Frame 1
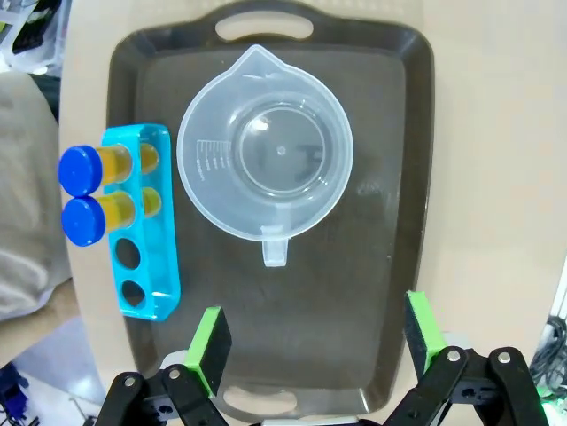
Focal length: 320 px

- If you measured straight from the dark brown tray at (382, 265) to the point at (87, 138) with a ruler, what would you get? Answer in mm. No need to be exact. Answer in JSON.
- {"result_mm": 329}
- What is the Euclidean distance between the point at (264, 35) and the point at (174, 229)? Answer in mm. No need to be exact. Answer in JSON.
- {"result_mm": 196}
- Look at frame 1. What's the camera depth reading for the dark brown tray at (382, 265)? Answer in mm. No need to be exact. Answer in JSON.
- {"result_mm": 291}
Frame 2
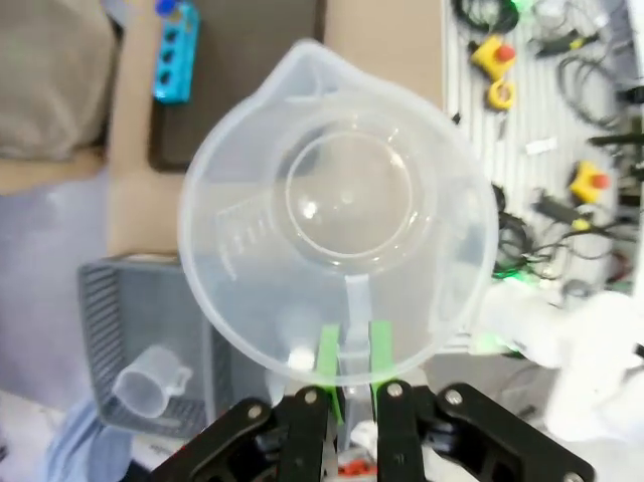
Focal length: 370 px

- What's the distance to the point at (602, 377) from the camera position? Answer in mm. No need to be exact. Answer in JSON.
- {"result_mm": 423}
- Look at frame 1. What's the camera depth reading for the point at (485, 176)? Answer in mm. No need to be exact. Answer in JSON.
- {"result_mm": 269}
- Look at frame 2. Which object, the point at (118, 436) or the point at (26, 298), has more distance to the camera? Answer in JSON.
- {"result": "point at (26, 298)"}
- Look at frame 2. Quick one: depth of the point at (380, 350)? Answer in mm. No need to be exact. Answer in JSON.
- {"result_mm": 120}
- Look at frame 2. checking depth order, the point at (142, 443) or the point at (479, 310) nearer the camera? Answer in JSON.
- {"result": "point at (479, 310)"}
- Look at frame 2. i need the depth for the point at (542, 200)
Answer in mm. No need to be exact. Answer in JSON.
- {"result_mm": 711}
